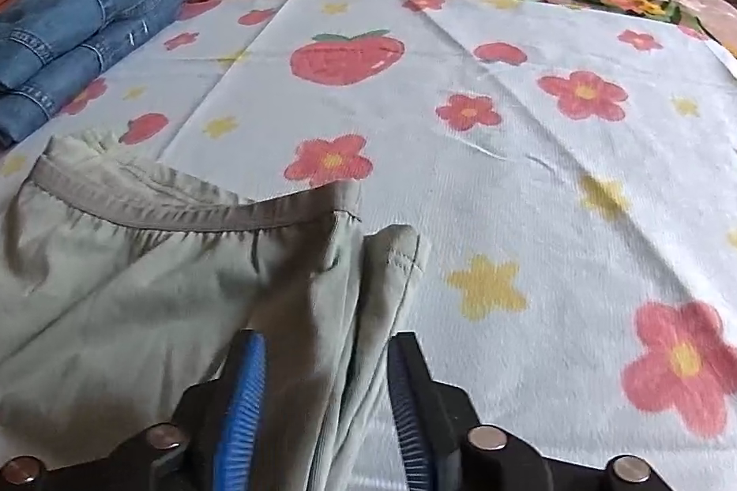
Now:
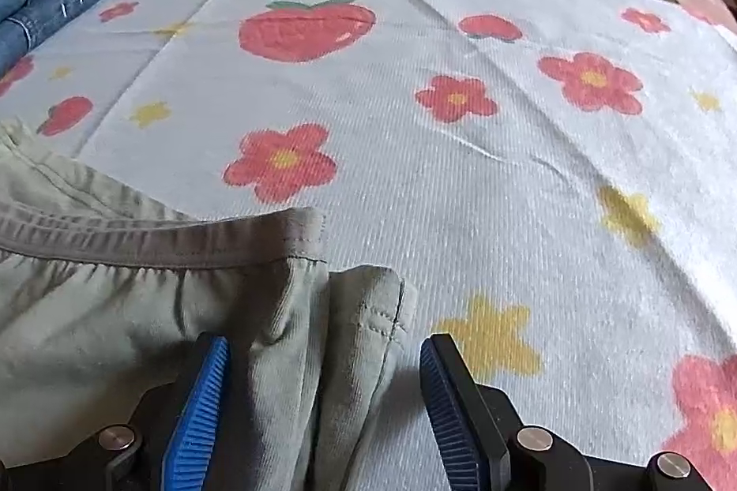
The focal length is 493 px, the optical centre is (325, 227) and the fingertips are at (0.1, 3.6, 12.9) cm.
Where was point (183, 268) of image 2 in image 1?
[257, 229]
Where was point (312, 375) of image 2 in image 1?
[353, 293]
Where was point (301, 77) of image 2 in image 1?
[343, 97]
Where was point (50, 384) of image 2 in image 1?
[150, 318]
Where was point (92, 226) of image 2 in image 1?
[179, 208]
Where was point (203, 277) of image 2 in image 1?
[272, 234]
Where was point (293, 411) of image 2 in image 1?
[339, 316]
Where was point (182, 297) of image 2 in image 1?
[257, 248]
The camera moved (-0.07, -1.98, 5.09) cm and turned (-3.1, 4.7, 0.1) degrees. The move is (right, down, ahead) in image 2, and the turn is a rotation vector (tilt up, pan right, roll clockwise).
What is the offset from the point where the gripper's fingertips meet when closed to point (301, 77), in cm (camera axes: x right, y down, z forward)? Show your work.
In image 1: (343, 97)
Lens distortion: small
Without the rotation = (343, 97) rotated by (3.1, -4.7, -0.1) degrees = (302, 68)
Parallax in y = 68 - 77 = -9 px, too small to triangulate
Depth by eye ≈ 23.6 cm
Right of the camera ≈ -1.2 cm
Down from the camera ≈ -7.4 cm
From the fingertips = (right, down, depth) - fingertips = (-1.2, -7.4, 23.6) - (0.1, 3.6, 12.9) = (-1.3, -11.0, 10.7) cm
Between the fingers? no
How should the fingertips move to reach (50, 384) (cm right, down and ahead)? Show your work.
In image 1: (150, 318)
Lens distortion: too large to triangulate
Depth by eye ≈ 12.8 cm
Right of the camera ≈ -8.4 cm
Down from the camera ≈ 4.8 cm
From the fingertips = (right, down, depth) - fingertips = (-8.4, 4.8, 12.8) - (0.1, 3.6, 12.9) = (-8.5, 1.2, -0.1) cm
Between the fingers? no
